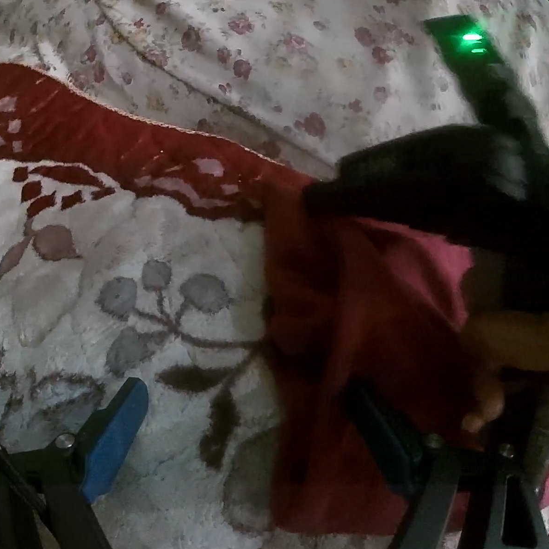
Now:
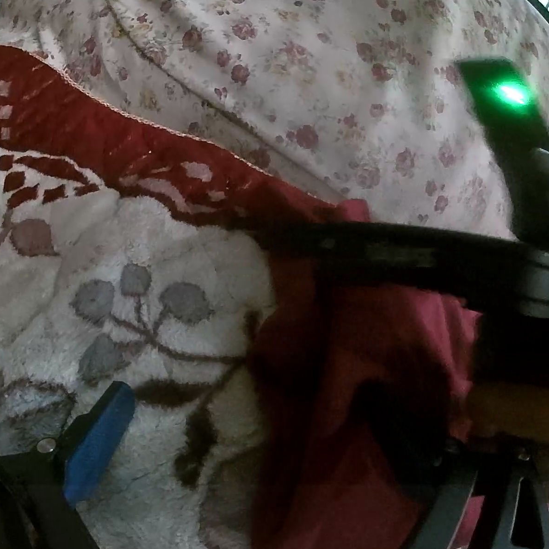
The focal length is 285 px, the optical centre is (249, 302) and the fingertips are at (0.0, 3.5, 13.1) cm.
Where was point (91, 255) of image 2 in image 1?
[112, 255]
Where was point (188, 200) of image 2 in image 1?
[202, 195]
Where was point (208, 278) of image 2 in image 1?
[226, 268]
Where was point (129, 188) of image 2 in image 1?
[144, 188]
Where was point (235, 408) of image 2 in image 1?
[256, 389]
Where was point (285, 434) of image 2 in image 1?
[302, 413]
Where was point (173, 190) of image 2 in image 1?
[187, 187]
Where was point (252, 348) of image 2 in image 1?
[268, 333]
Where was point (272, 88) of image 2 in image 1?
[275, 80]
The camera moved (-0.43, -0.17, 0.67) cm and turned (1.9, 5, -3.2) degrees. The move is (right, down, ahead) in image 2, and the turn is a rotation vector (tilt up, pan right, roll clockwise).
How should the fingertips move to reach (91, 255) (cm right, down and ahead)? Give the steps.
Same point in image 1: (112, 255)
Lens distortion: too large to triangulate
Depth by eye ~ 13.4 cm
Right of the camera ~ -8.5 cm
Down from the camera ~ -2.5 cm
Offset = (right, down, depth) - fingertips = (-8.5, -2.5, 13.4) - (0.0, 3.5, 13.1) = (-8.5, -6.0, 0.3) cm
Between the fingers? no
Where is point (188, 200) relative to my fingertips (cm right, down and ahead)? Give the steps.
Same point in image 1: (202, 195)
Lens distortion: small
Without the rotation = (202, 195) rotated by (-1.9, -5, 3.2) degrees = (183, 201)
Parallax in x = 183 - 188 = -5 px, too small to triangulate
Depth by eye ~ 18.9 cm
Right of the camera ~ -4.3 cm
Down from the camera ~ -7.2 cm
Offset = (right, down, depth) - fingertips = (-4.3, -7.2, 18.9) - (0.0, 3.5, 13.1) = (-4.3, -10.7, 5.8) cm
Between the fingers? no
